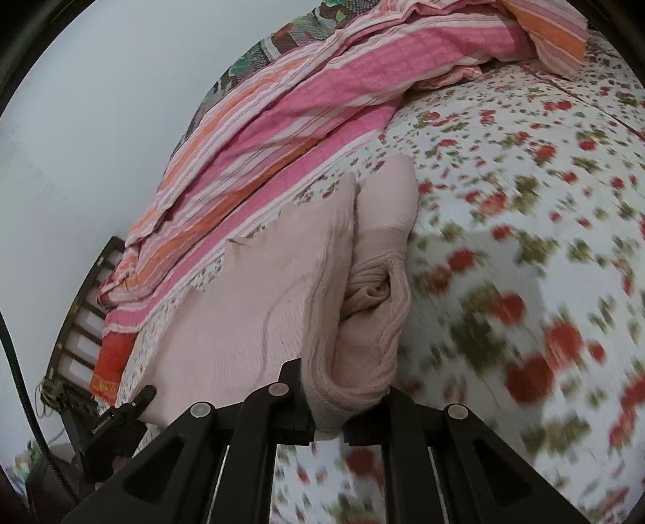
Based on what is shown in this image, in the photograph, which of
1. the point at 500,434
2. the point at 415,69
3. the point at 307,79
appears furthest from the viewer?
the point at 307,79

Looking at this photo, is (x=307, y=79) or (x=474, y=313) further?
(x=307, y=79)

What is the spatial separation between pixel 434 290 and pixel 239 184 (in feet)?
1.43

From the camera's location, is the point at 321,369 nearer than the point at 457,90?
Yes

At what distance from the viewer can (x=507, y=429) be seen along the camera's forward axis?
0.07 meters

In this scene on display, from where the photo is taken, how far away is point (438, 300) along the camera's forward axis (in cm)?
12.4

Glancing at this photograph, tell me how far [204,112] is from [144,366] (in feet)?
2.05

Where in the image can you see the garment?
(259, 292)

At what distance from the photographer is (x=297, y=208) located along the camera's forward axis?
30.4cm

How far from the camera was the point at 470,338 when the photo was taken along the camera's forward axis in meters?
0.10

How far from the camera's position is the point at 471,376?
9.0 cm

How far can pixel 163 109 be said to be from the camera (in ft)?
1.87

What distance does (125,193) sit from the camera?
32.29 inches

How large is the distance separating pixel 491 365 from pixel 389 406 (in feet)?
0.18

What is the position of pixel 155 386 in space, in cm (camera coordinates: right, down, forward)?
(-22.2, 15.8, 24.7)

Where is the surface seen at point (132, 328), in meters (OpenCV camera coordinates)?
(-0.731, 0.242, 0.740)

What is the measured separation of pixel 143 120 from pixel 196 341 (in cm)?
81.6

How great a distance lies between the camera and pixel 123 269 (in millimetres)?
740
